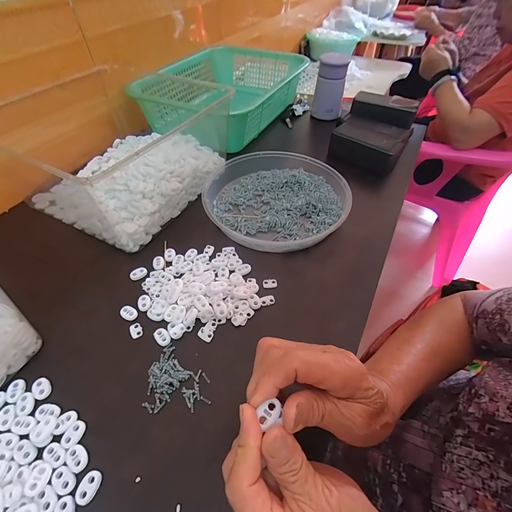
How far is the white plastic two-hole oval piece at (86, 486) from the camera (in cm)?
23.9
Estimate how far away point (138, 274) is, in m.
0.383
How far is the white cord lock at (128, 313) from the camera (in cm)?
34.7
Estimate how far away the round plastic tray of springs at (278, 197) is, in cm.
47.2
